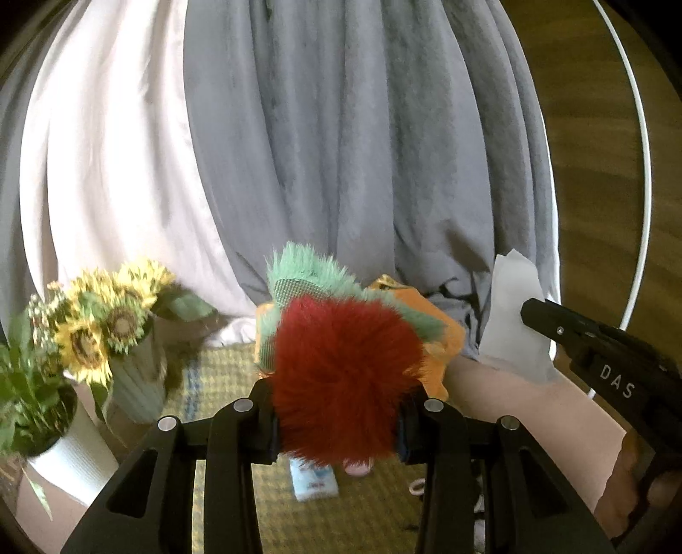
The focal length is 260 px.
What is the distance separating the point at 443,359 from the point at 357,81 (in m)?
0.450

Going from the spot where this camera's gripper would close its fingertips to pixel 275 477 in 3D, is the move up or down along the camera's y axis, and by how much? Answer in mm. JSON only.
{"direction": "down", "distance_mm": 212}

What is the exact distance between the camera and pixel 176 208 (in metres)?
0.392

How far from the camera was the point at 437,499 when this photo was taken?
0.129 feet

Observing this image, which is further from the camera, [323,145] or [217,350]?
[217,350]

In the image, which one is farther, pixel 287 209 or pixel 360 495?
pixel 287 209

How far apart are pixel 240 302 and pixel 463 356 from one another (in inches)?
19.55

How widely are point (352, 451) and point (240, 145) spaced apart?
0.412m

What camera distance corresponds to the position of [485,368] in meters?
0.476

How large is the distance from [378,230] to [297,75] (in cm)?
30.5

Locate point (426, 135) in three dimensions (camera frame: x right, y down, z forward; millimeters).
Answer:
(155, -274, 386)

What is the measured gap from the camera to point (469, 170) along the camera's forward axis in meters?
0.377

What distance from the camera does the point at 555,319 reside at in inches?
4.52

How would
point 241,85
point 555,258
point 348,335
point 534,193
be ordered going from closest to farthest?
point 348,335 < point 241,85 < point 534,193 < point 555,258

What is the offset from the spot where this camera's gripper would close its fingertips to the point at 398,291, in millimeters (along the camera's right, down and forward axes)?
(115, -33, 361)

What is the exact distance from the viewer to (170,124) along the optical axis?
13.19 inches

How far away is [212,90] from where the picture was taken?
0.297 metres

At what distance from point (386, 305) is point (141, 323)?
12.10 inches

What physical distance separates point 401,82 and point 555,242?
446mm

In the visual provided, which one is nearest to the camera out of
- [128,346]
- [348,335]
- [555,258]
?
[348,335]

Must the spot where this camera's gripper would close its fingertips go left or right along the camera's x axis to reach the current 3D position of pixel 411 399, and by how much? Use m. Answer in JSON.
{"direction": "right", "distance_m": 0.024}

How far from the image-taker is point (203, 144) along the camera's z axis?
1.140 ft

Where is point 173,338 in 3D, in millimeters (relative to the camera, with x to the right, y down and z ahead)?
(-356, 103, 481)

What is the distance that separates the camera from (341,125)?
0.375 meters

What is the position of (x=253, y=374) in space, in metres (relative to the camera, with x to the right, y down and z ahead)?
(-0.161, 0.160, 0.466)

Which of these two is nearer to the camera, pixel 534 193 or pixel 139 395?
pixel 139 395

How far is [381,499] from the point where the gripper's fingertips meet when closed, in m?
0.257
